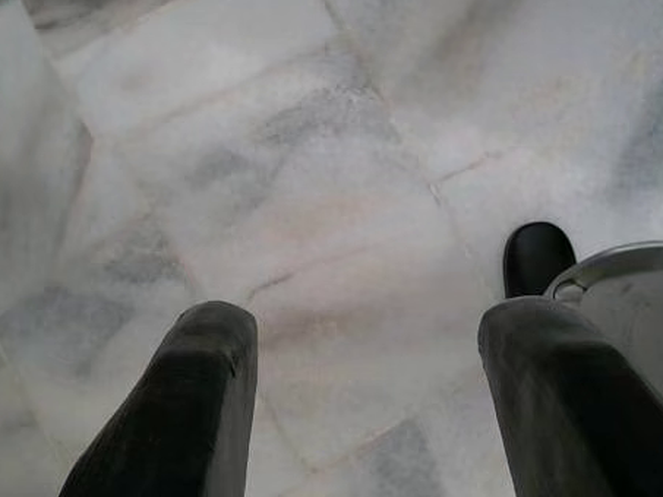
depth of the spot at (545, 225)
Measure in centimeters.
59.0 centimeters.
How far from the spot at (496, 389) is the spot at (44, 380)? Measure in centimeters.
71.9 centimeters.
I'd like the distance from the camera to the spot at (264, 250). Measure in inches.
25.6 inches.
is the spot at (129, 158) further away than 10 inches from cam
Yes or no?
Yes.
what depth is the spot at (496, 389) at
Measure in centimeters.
9.7 centimeters.
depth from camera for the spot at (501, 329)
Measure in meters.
0.092 meters.
